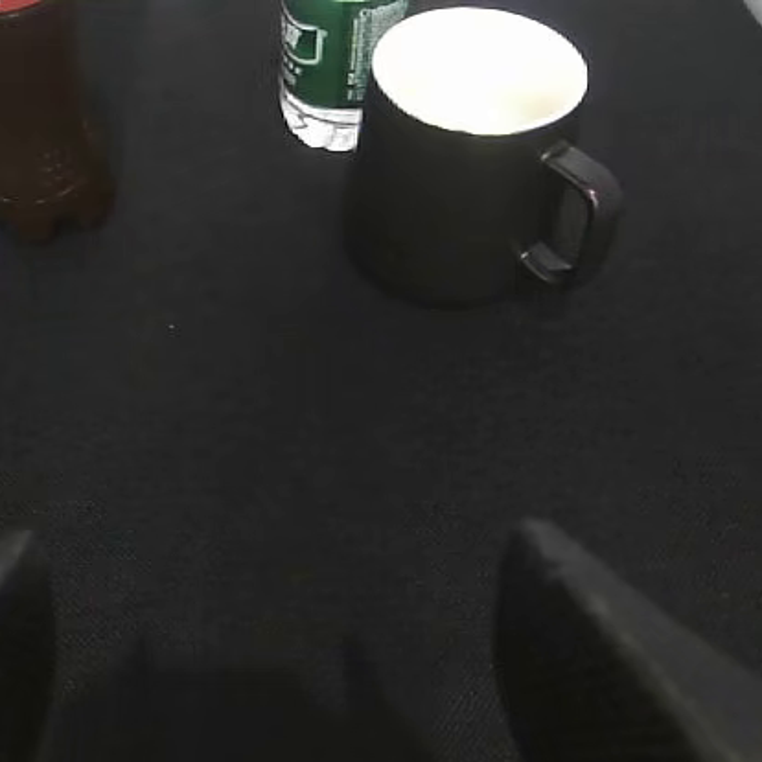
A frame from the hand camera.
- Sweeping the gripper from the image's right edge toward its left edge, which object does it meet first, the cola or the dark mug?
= the dark mug
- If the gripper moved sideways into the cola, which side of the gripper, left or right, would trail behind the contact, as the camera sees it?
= right
